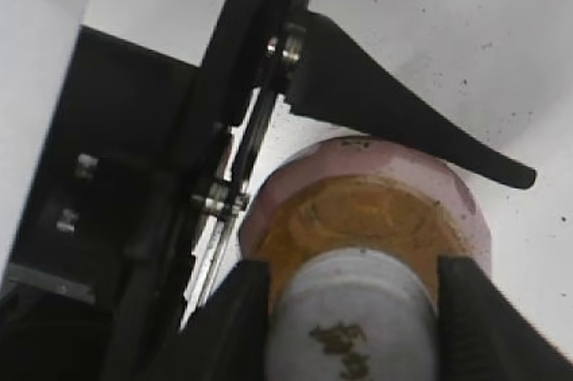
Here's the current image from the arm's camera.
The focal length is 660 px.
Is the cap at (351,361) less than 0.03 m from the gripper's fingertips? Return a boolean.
true
